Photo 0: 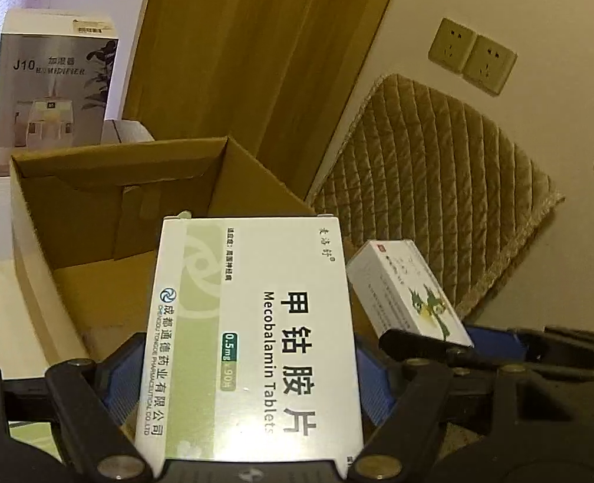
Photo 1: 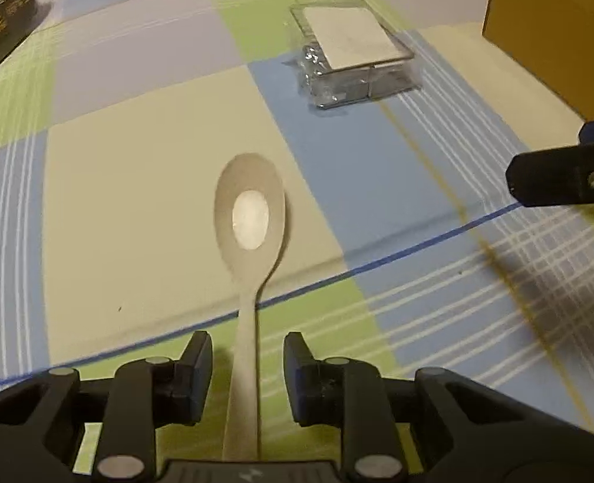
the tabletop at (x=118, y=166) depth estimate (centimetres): 24.0
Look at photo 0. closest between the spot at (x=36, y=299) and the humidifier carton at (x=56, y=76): spot at (x=36, y=299)
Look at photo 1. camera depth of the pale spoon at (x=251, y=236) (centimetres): 20.7
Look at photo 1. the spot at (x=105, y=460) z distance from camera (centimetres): 5.9
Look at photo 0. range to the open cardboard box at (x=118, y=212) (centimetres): 38.0
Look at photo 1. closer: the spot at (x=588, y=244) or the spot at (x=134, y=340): spot at (x=134, y=340)
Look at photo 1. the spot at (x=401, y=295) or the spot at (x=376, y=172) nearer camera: spot at (x=401, y=295)
